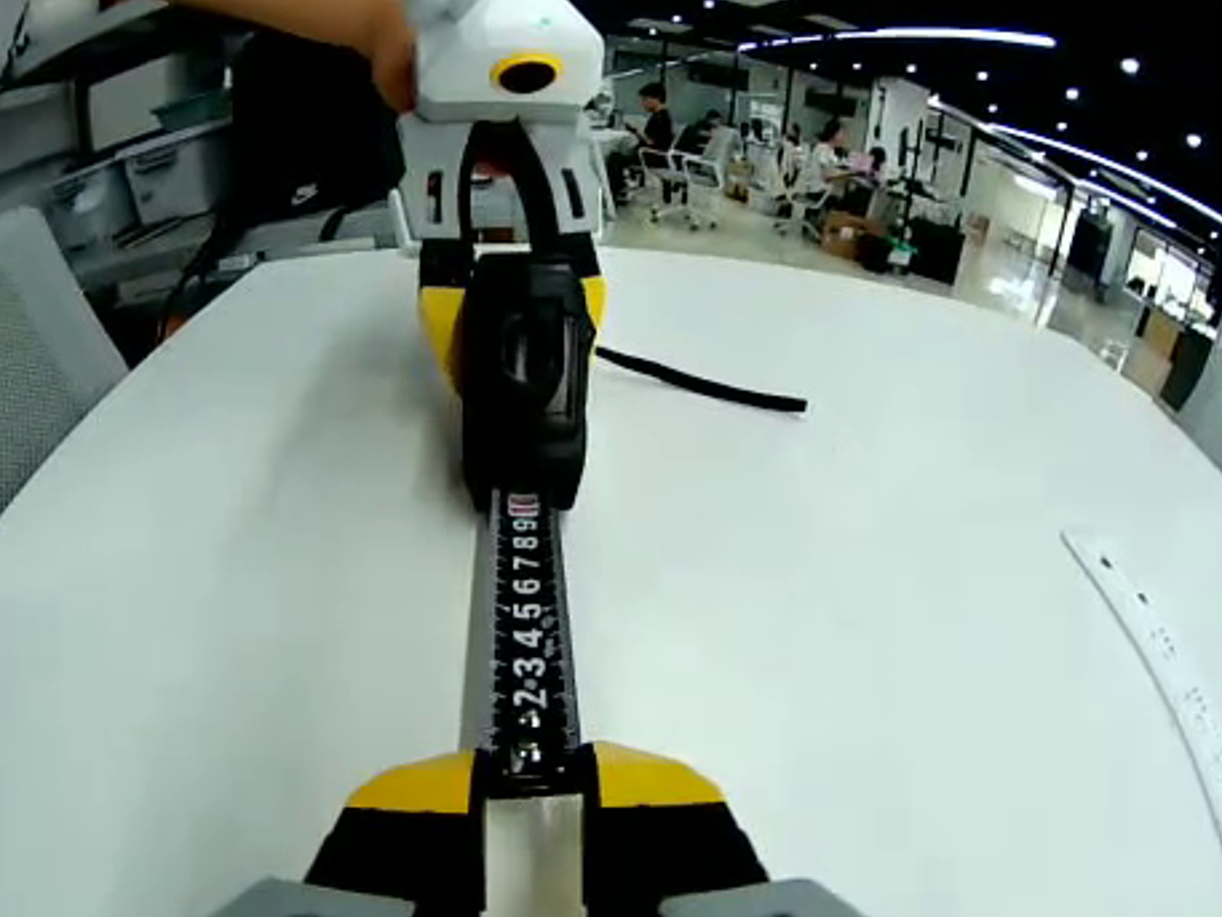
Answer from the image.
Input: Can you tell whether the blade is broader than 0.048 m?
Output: No.
